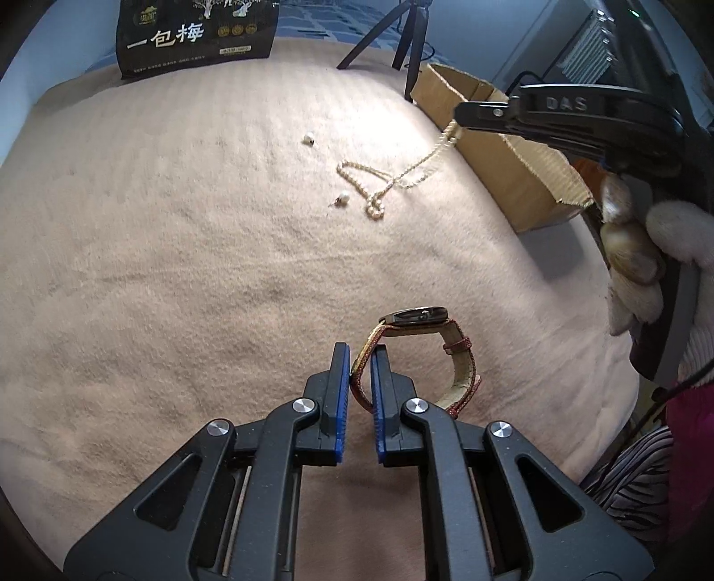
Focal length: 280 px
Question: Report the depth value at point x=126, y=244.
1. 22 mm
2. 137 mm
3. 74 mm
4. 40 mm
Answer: 2

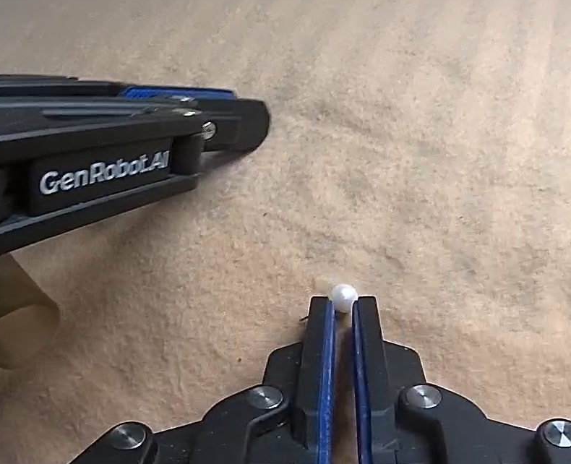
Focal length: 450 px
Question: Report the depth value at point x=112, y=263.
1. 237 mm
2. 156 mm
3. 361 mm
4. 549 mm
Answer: 2

